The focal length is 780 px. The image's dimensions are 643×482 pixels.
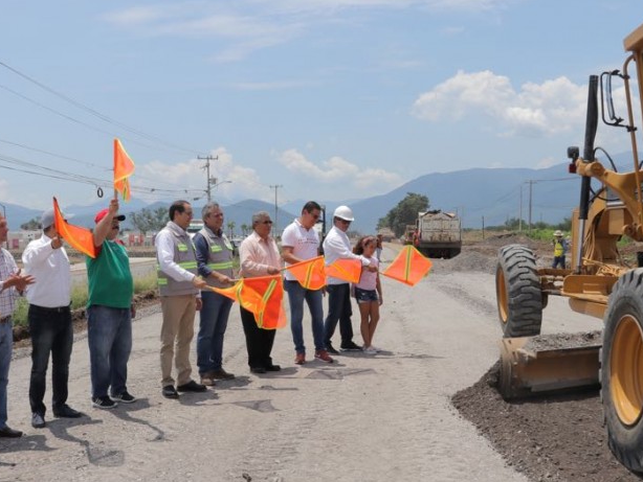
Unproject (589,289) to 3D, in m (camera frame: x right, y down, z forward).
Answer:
(2.96, 0.53, 8.63)

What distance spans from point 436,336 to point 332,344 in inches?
66.3

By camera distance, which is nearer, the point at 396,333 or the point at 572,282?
the point at 572,282

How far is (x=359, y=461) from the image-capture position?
18.3ft

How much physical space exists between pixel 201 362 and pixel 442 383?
2667 mm

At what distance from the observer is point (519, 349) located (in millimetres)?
6875

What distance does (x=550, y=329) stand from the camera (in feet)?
40.2

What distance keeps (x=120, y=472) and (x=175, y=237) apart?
3.28 metres

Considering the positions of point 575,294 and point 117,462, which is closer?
point 117,462

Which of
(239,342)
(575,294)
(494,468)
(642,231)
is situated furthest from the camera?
(239,342)

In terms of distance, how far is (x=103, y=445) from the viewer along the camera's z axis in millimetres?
6160

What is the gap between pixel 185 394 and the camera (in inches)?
322

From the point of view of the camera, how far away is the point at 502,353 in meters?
7.30

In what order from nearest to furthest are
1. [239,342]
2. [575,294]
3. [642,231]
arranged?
[642,231] < [575,294] < [239,342]

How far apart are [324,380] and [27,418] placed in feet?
10.4

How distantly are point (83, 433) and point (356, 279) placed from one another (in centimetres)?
476

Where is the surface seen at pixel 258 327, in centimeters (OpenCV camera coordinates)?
(-78, 108, 962)

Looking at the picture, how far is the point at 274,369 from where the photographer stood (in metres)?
9.50

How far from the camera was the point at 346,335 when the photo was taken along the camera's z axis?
1109 cm

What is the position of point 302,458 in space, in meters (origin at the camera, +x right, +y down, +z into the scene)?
(-0.14, 1.60, 5.67)

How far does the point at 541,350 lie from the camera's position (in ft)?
22.2

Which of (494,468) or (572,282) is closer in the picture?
(494,468)

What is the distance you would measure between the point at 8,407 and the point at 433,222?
37.9 m
